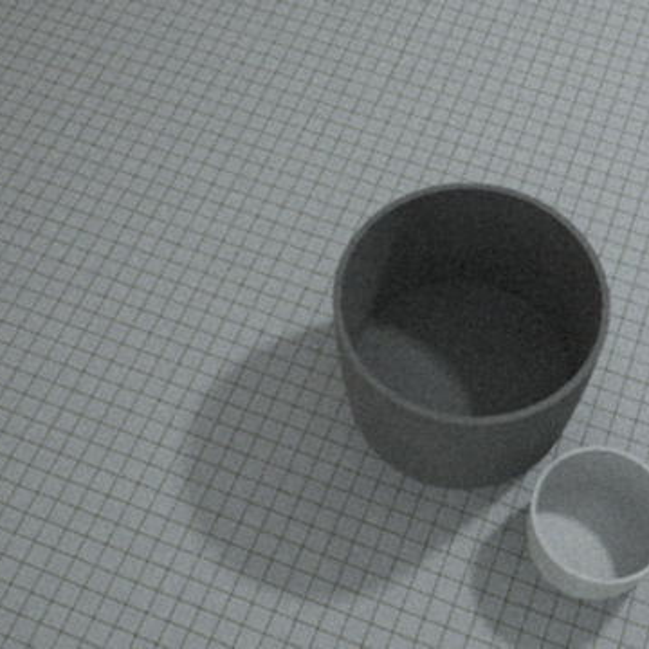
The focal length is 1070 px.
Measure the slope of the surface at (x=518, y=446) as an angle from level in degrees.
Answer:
88
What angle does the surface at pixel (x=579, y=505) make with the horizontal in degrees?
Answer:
0
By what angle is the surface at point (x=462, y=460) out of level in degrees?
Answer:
88
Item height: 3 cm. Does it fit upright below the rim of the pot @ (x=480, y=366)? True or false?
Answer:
true
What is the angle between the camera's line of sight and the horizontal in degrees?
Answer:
62
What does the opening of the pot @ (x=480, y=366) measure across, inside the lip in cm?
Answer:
9
